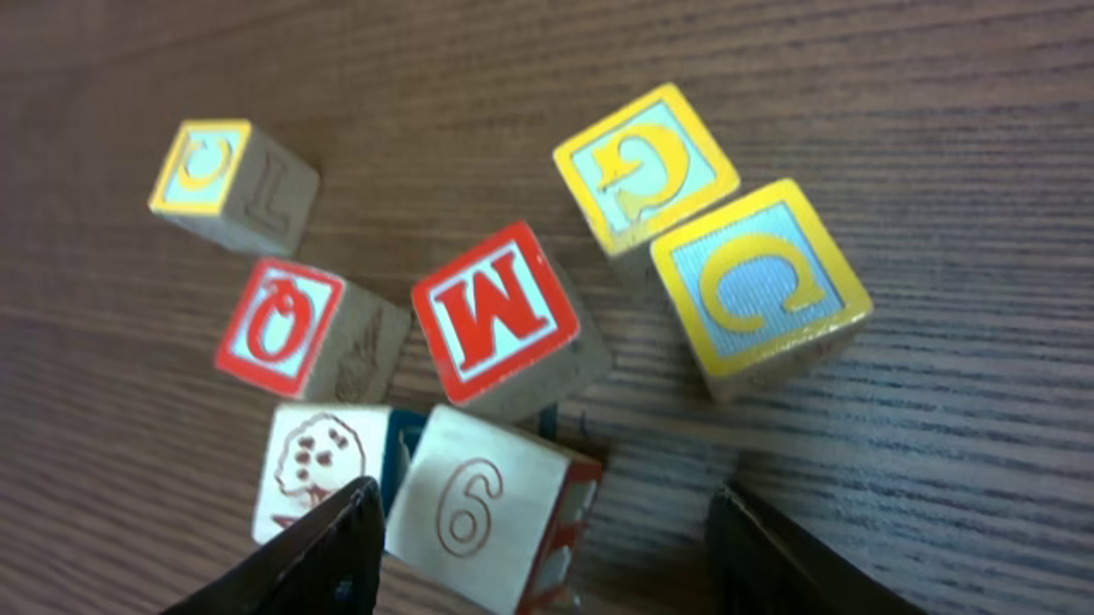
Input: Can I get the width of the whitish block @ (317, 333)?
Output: roughly 29 mm
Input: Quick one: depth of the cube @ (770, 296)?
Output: roughly 98 mm
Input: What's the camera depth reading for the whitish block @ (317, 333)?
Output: roughly 128 mm
